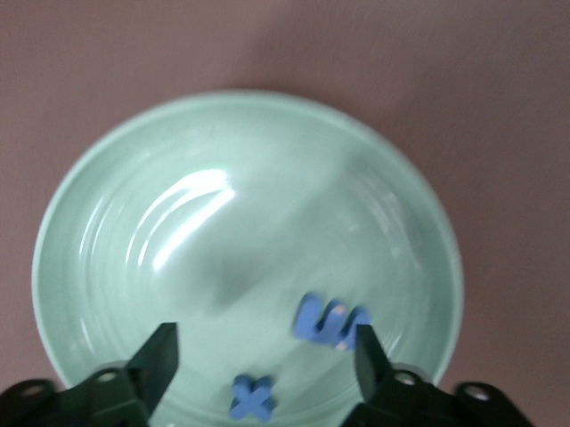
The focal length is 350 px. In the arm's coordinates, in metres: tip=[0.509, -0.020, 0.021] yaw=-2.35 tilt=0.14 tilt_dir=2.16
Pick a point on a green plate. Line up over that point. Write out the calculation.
Green plate: pixel (107, 177)
Where the gripper would land: (270, 322)
Error right in the picture ≈ -0.072 m
Error up in the picture ≈ 0.081 m
Picture right, in the arm's axes = (cos(yaw), sin(yaw)) = (cos(-2.35), sin(-2.35)) = (-0.703, -0.711)
Picture up, in the arm's axes = (-sin(yaw), cos(yaw)) = (0.711, -0.703)
Move = error right × picture right + error up × picture up = -0.072 × (-0.703, -0.711) + 0.081 × (0.711, -0.703) = (0.108, -0.006) m
Target = tip + move = (0.509, -0.020) + (0.108, -0.006) = (0.617, -0.026) m
Length of the move = √(0.108² + (-0.006)²) = 0.108 m
Lined up before moving (within 0.02 m)? 0.108 ≥ 0.02, so no
